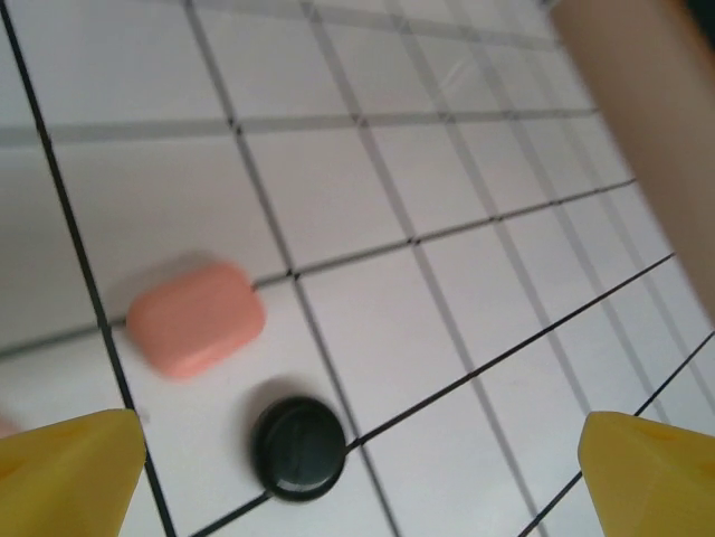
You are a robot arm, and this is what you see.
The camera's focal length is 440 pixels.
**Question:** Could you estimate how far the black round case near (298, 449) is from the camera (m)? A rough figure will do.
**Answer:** 0.21 m or so.

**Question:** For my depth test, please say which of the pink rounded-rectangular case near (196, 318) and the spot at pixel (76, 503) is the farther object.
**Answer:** the pink rounded-rectangular case near (196, 318)

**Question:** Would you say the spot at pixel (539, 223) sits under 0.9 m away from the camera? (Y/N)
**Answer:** Y

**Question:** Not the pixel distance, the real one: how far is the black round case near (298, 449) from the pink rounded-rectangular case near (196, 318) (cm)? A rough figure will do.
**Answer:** It comes to 8 cm.

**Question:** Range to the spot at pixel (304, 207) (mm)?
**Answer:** It's about 278 mm away.

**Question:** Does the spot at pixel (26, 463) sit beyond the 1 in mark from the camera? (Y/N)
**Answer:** Y

